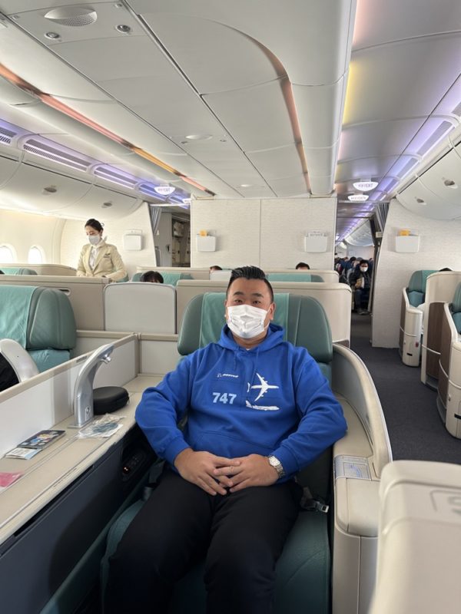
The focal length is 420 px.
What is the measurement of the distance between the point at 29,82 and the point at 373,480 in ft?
11.6

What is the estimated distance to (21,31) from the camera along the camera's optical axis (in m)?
2.33

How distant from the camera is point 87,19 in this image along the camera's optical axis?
2166 millimetres

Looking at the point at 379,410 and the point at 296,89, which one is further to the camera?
the point at 296,89

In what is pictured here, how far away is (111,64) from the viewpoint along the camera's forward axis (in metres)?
2.69

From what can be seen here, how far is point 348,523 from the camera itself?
3.95 feet

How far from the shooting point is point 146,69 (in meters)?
2.76

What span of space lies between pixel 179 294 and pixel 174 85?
1502 mm

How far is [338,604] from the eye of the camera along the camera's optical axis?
1.29 m

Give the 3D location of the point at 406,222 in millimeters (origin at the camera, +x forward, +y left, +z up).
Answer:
(8336, -3485, 1663)

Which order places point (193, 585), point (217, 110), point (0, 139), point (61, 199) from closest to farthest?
1. point (193, 585)
2. point (217, 110)
3. point (0, 139)
4. point (61, 199)

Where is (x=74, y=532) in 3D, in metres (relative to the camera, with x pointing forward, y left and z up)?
(1.49, 0.55, -0.80)

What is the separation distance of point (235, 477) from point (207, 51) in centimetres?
234

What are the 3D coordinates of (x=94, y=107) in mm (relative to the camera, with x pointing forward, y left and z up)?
(3588, 1160, 1703)

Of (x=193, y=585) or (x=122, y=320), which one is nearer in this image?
(x=193, y=585)

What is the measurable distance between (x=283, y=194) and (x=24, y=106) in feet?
17.1

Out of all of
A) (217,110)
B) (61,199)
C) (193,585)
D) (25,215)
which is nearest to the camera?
(193,585)

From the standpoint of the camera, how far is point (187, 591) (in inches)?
58.1

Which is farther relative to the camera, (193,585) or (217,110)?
(217,110)

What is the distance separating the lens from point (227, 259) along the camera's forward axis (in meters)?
8.84

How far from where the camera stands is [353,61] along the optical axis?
116 inches

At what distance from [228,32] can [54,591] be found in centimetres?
265

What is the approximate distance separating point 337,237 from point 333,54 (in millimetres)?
22045
